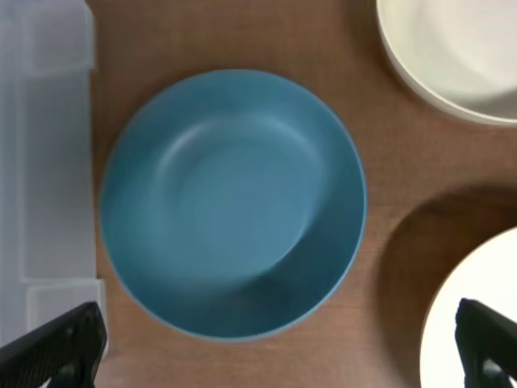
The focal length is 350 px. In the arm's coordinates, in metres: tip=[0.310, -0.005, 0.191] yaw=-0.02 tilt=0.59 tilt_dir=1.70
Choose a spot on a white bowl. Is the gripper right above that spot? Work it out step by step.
White bowl: at (509, 60)
Going straight down, the gripper lands at: (294, 272)
Error right in the picture ≈ 0.187 m
Error up in the picture ≈ 0.183 m
Picture right, in the arm's axes = (cos(yaw), sin(yaw)) = (cos(-0.02), sin(-0.02)) = (1.000, -0.020)
Picture up, in the arm's axes = (-sin(yaw), cos(yaw)) = (0.020, 1.000)
Move = error right × picture right + error up × picture up = 0.187 × (1.000, -0.020) + 0.183 × (0.020, 1.000) = (0.191, 0.179) m
Goal = tip + move = (0.310, -0.005) + (0.191, 0.179) = (0.501, 0.174) m
Distance to move = √(0.191² + 0.179²) = 0.262 m
Lined up (within 0.02 m)? 0.262 ≥ 0.02, so no
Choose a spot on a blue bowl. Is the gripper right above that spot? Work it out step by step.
Blue bowl: at (233, 199)
Going straight down, the gripper lands at: (294, 272)
Error right in the picture ≈ -0.054 m
Error up in the picture ≈ 0.061 m
Picture right, in the arm's axes = (cos(yaw), sin(yaw)) = (cos(-0.02), sin(-0.02)) = (1.000, -0.020)
Picture up, in the arm's axes = (-sin(yaw), cos(yaw)) = (0.020, 1.000)
Move = error right × picture right + error up × picture up = -0.054 × (1.000, -0.020) + 0.061 × (0.020, 1.000) = (-0.053, 0.062) m
Goal = tip + move = (0.310, -0.005) + (-0.053, 0.062) = (0.257, 0.057) m
Distance to move = √((-0.053)² + 0.062²) = 0.082 m
Lined up (within 0.02 m)? 0.082 ≥ 0.02, so no
